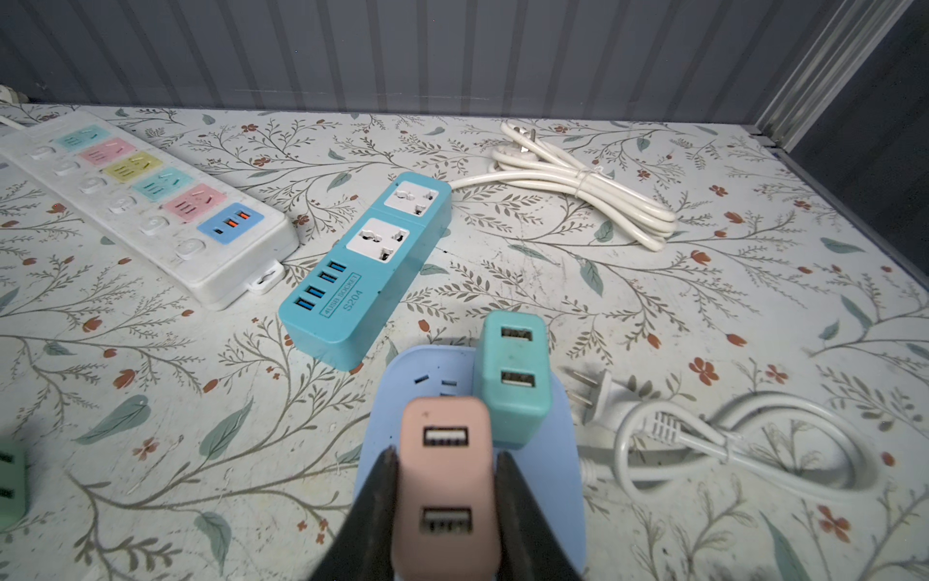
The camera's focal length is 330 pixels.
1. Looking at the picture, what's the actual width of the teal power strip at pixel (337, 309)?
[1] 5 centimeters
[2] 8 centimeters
[1]
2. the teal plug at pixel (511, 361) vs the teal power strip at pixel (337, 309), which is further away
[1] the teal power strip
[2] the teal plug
[1]
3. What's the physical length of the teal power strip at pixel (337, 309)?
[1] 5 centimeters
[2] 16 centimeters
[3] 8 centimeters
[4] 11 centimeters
[2]
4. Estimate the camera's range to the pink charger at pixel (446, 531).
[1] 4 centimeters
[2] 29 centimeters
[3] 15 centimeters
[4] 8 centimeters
[4]
